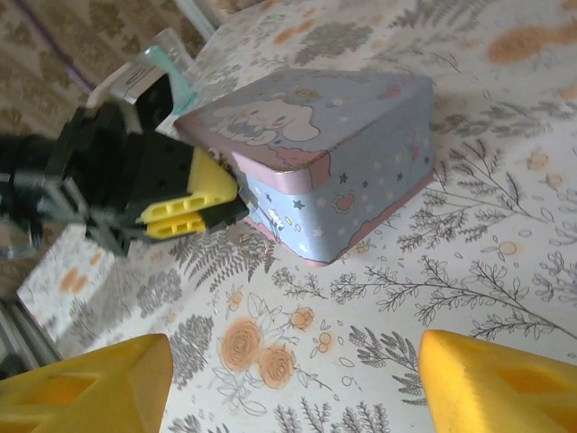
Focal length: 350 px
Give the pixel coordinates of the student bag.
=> not found
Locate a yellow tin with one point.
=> yellow tin not found
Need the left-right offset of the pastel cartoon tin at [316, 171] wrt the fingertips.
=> 1.3 centimetres to the right
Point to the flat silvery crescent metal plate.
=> not in this picture
